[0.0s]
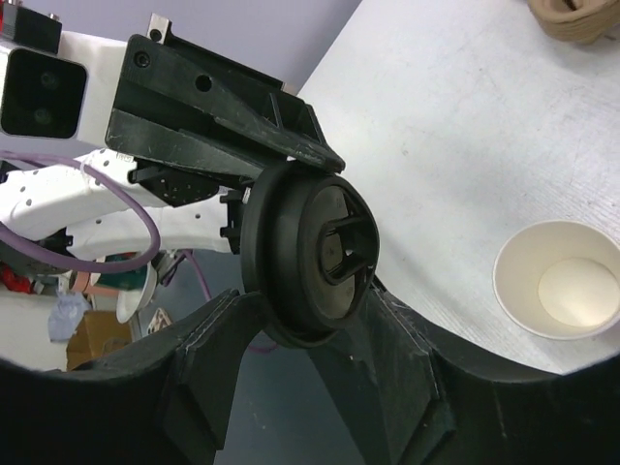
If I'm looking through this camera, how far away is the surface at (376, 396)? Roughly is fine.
18 inches
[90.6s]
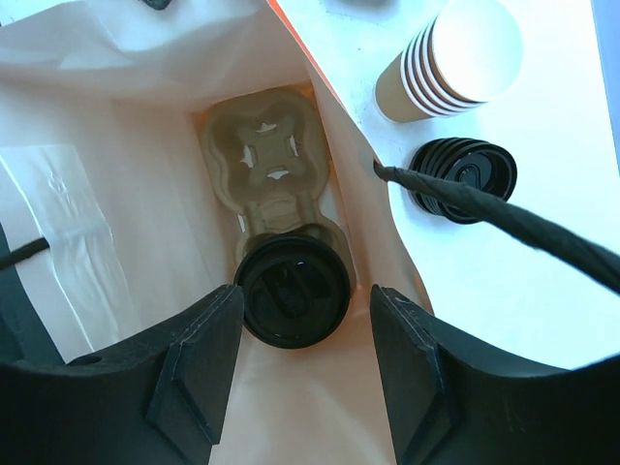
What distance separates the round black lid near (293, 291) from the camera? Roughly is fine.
15 inches
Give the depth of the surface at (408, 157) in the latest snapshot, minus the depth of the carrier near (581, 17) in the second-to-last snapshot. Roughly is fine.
5 inches
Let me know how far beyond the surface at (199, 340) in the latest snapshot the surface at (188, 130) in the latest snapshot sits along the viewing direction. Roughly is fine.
12 inches
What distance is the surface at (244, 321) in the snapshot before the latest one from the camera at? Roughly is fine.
6 inches
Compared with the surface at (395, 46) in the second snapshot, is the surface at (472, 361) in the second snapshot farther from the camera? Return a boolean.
False
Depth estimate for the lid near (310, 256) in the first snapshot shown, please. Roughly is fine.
6 inches
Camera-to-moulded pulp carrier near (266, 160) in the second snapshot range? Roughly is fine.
17 inches
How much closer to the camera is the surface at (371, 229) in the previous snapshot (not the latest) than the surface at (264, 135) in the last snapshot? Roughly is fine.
9 inches
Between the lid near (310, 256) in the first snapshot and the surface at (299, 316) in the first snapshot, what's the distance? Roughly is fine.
1 inch
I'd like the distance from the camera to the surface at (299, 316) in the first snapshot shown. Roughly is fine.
6 inches
